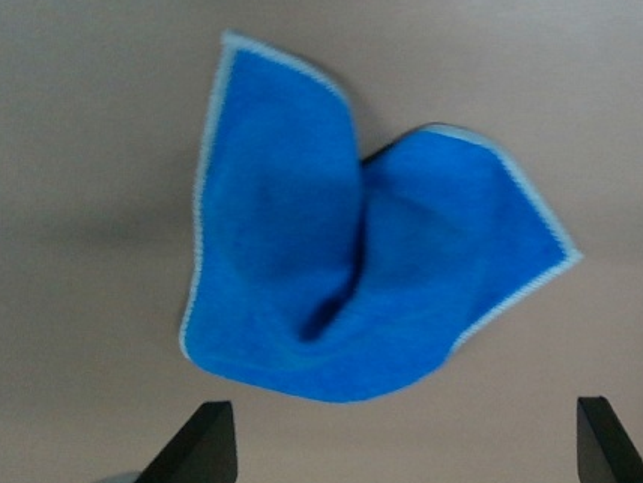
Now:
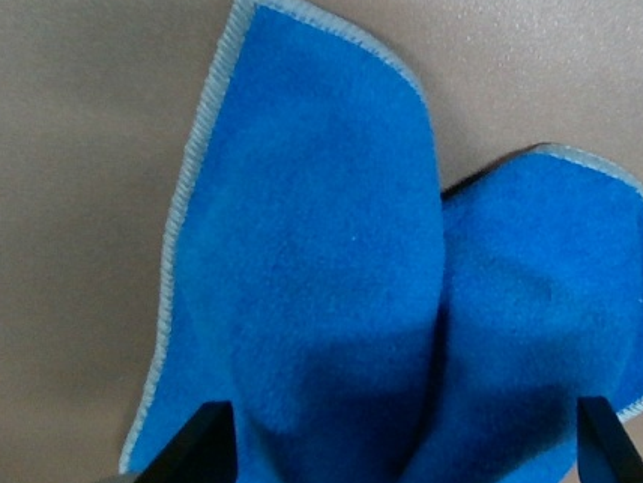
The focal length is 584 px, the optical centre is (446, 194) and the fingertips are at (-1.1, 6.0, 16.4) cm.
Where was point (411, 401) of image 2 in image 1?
[341, 283]
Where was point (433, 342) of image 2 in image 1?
[355, 249]
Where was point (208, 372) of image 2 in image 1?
[225, 276]
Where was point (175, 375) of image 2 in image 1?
[207, 280]
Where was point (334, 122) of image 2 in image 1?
[287, 121]
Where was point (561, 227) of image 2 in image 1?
[437, 178]
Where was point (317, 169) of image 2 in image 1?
[279, 150]
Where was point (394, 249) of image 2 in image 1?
[325, 196]
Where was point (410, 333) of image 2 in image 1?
[338, 244]
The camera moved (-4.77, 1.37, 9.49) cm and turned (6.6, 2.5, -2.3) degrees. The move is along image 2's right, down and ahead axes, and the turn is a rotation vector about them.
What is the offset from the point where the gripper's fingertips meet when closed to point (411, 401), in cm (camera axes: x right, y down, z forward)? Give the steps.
Same point in image 1: (341, 283)
Lens distortion: small
Without the rotation = (341, 283) rotated by (-6.6, -2.5, 2.3) degrees = (307, 350)
Parallax in x = 307 - 411 = -104 px
Pixels from centre = 307 - 446 = -139 px
Depth = (focal length · move right - pixels from centre · move ahead) / parallax = (584 · (-4.77) - (-139) · 9.49) / (-104) = (-2785.68 - (-1319.11)) / (-104) = -1466.57 / (-104) = 14.1 cm
Right of the camera = (x - centre x) · depth / focal length = (411 - 446) · 14.1 / 584 = -0.8 cm
Down from the camera = (y - centre y) · depth / focal length = (401 - 194) · 14.1 / 584 = 5.0 cm
From the fingertips = (right, down, depth) - fingertips = (-0.8, 5.0, 14.1) - (-1.1, 6.0, 16.4) = (0.3, -1.0, -2.3) cm
Between the fingers? maybe
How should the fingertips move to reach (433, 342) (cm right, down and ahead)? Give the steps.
Same point in image 1: (355, 249)
Lens distortion: small
Without the rotation = (355, 249) rotated by (-6.6, -2.5, 2.3) degrees = (323, 314)
Parallax in x = 323 - 433 = -110 px
Pixels from centre = 323 - 446 = -123 px
Depth = (focal length · move right - pixels from centre · move ahead) / parallax = (584 · (-4.77) - (-123) · 9.49) / (-110) = (-2785.68 - (-1167.27)) / (-110) = -1618.41 / (-110) = 14.7 cm
Right of the camera = (x - centre x) · depth / focal length = (433 - 446) · 14.7 / 584 = -0.3 cm
Down from the camera = (y - centre y) · depth / focal length = (342 - 194) · 14.7 / 584 = 3.7 cm
From the fingertips = (right, down, depth) - fingertips = (-0.3, 3.7, 14.7) - (-1.1, 6.0, 16.4) = (0.8, -2.3, -1.7) cm
Between the fingers? no
